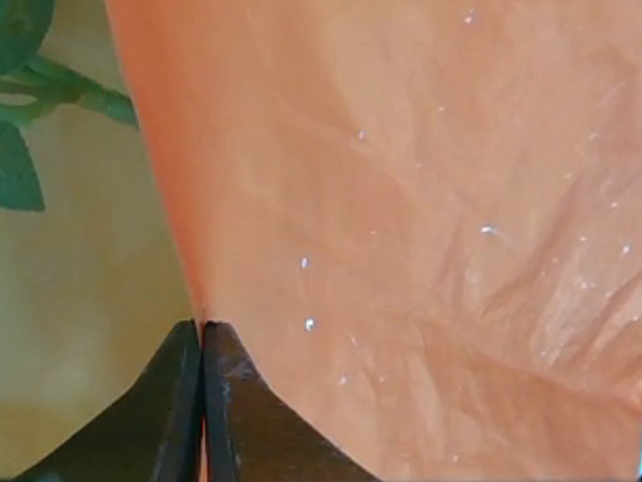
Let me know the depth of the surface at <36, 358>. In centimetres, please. Around 21.4 centimetres
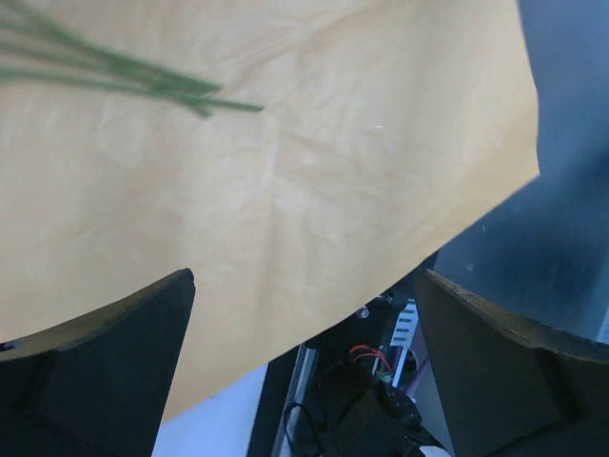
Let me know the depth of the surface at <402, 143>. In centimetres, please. Around 37.1 centimetres
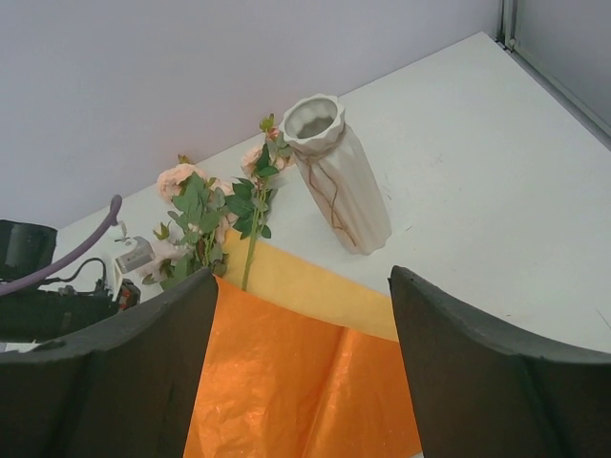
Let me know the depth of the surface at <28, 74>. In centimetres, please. Around 59.7 centimetres
